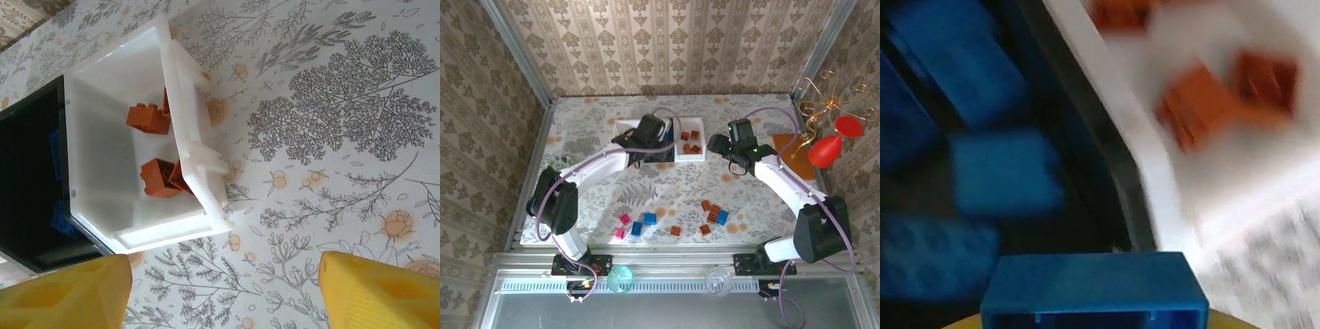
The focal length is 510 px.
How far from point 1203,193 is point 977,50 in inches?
4.90

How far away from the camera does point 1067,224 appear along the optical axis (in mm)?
237

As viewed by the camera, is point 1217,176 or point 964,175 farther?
point 1217,176

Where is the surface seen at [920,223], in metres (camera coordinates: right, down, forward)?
(-0.075, 0.025, 0.213)

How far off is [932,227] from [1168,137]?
11.8cm

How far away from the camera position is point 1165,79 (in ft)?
0.86

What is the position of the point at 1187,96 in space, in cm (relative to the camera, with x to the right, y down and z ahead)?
(3.9, -3.0, 22.7)

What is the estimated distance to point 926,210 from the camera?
0.23 metres

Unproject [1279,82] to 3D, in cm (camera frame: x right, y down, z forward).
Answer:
(8.6, -4.0, 24.6)

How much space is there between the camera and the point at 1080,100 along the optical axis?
17.5cm

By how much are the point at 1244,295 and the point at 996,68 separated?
0.15 metres

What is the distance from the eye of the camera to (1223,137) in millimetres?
257

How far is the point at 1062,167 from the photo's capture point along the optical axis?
0.738 ft

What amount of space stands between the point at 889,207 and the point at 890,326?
0.171 feet

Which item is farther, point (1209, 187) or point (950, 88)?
point (1209, 187)

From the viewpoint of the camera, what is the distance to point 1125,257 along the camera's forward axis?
88 millimetres

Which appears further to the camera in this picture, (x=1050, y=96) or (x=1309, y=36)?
(x=1309, y=36)

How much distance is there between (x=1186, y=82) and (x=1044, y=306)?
0.17 meters

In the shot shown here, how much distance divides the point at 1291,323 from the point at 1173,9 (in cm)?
16.8

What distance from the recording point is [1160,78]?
0.860 ft

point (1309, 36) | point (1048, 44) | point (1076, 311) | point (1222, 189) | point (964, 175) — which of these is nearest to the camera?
point (1076, 311)

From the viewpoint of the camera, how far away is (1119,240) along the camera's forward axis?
7.97 inches

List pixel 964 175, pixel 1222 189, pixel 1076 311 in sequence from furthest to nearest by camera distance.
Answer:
pixel 1222 189 > pixel 964 175 > pixel 1076 311
